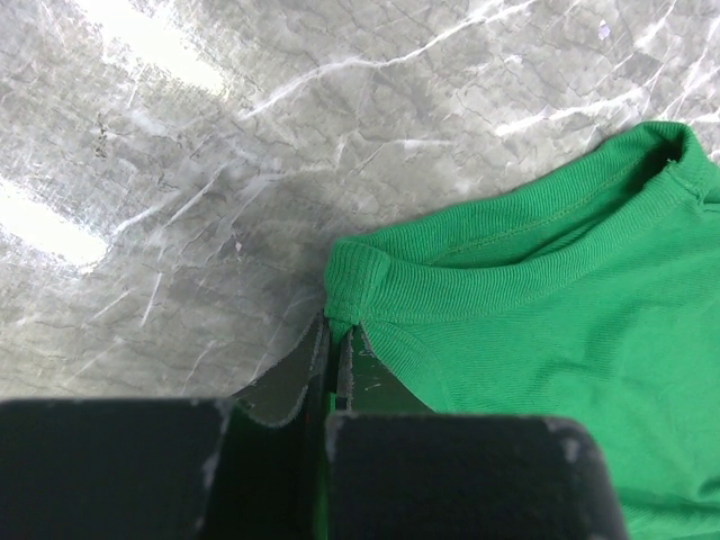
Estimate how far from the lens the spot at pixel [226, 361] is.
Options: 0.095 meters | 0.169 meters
0.169 meters
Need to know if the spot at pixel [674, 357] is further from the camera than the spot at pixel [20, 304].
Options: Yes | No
Yes
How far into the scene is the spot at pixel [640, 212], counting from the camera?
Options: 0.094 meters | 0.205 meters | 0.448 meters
0.205 meters
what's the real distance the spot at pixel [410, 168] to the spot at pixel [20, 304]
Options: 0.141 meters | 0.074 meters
0.141 meters
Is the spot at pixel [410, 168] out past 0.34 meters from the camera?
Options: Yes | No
No
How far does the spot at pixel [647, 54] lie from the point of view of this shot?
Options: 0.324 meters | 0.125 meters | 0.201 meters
0.201 meters
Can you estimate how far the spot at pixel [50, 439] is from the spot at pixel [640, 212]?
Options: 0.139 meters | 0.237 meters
0.237 meters
